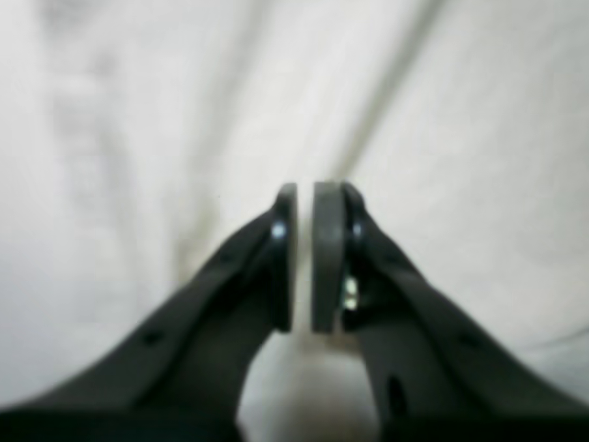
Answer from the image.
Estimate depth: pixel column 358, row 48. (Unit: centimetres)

About 15.2 centimetres

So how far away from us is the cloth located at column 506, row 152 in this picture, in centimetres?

About 14.6 centimetres

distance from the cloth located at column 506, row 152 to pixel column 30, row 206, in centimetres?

About 21.4 centimetres

